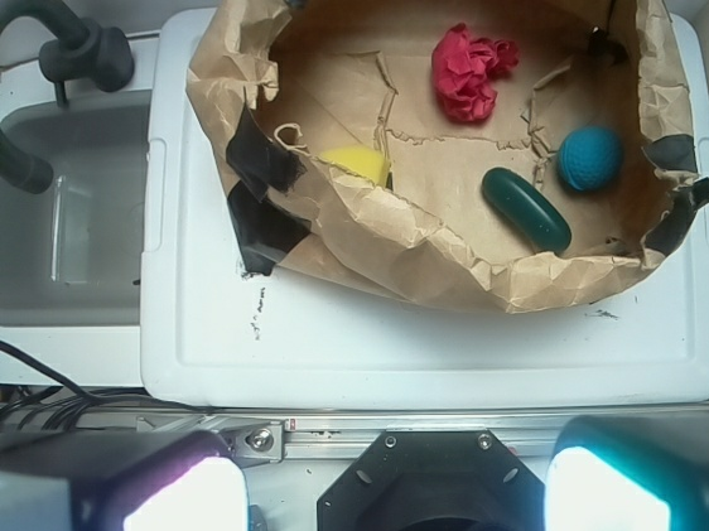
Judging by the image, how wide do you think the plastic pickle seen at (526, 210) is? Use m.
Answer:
Roughly 0.026 meters.
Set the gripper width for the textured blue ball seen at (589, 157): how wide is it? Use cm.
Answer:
Just about 3.9 centimeters.
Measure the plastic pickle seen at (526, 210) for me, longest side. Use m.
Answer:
I make the plastic pickle seen at (526, 210) about 0.072 meters.
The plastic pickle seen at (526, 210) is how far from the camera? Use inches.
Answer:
Around 10.5 inches.
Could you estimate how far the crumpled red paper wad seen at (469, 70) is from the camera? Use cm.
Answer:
About 25.1 centimeters from the camera.
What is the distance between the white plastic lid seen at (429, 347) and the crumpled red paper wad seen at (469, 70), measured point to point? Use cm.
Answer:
Estimated: 17.8 centimeters.
